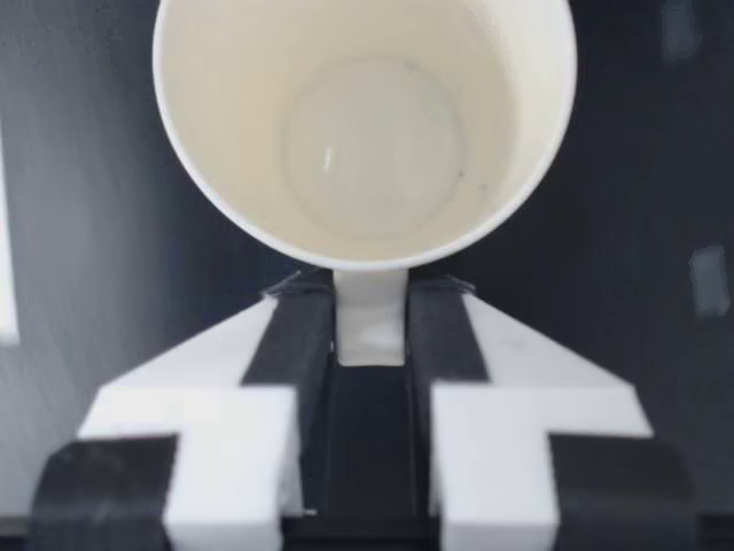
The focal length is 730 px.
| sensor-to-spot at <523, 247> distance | 24.4 centimeters |
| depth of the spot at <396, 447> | 25.0 centimeters |
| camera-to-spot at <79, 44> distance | 26.9 centimeters |
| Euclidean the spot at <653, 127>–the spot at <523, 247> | 5.7 centimeters |
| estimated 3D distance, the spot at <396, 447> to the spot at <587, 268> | 8.8 centimeters |
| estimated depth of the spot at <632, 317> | 23.8 centimeters |
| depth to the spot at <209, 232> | 26.2 centimeters |
